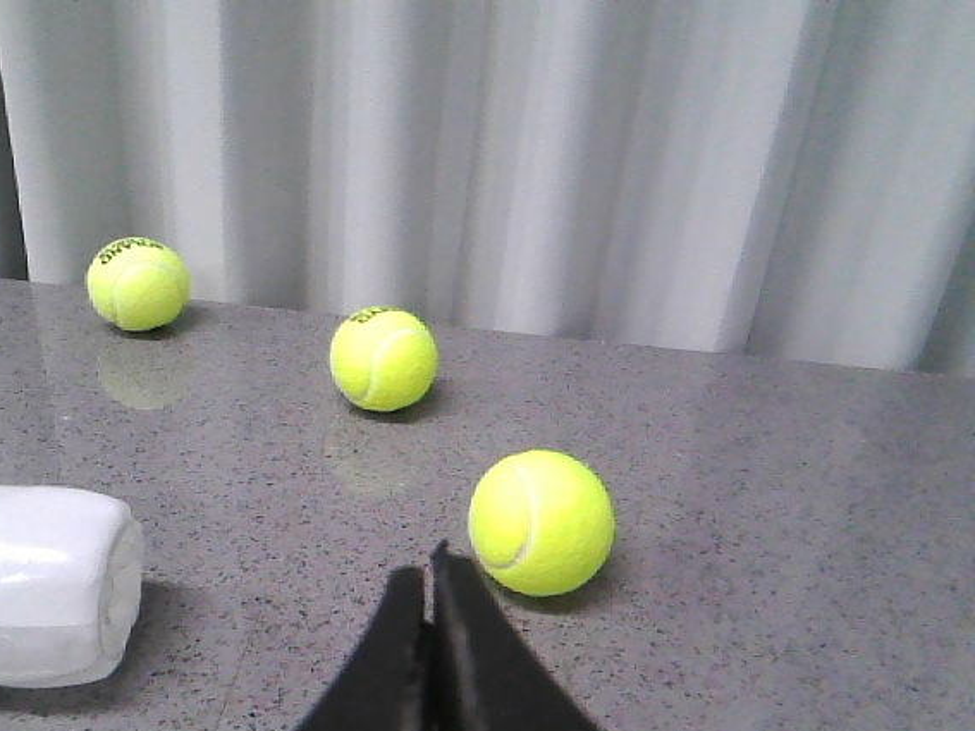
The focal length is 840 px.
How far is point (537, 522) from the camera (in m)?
0.369
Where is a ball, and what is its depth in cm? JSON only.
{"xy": [540, 520], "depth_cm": 36.9}
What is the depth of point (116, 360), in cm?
58.0
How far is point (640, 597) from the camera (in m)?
0.407
